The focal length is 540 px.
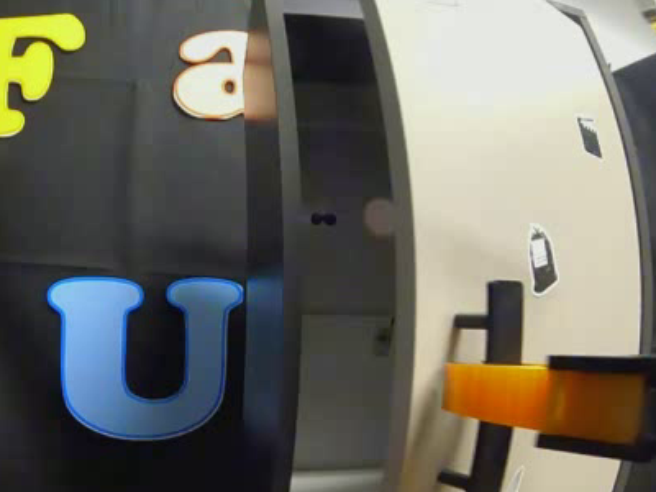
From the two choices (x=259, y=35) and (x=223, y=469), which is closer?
(x=259, y=35)

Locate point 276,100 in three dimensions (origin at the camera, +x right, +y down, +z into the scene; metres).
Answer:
(-0.035, -0.133, 0.415)

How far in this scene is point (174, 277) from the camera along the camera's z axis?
2.613 feet

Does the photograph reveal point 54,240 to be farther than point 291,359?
Yes

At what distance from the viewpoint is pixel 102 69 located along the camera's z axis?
0.83 meters

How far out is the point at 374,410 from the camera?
2.214 ft

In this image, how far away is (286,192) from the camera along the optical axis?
40.3 cm

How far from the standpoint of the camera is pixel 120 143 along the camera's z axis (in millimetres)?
816

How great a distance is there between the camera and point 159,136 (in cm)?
84.3

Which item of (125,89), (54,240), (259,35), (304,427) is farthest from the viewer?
(125,89)

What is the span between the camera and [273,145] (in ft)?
1.43

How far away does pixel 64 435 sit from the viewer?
2.276ft

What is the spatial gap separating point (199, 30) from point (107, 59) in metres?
0.20

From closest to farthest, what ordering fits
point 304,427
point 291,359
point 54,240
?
point 291,359, point 304,427, point 54,240

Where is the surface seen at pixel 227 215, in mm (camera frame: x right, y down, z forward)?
(-164, -57, 850)

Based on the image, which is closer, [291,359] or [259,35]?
[291,359]

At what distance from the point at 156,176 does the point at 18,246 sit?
264mm

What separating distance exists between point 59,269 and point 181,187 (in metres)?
0.25

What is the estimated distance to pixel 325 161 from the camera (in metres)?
0.71

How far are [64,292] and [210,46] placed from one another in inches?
23.06

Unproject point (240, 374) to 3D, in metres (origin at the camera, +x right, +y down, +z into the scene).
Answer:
(-0.132, 0.230, 0.799)

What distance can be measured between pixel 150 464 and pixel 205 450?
3.71 inches

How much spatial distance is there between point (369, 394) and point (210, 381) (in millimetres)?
262
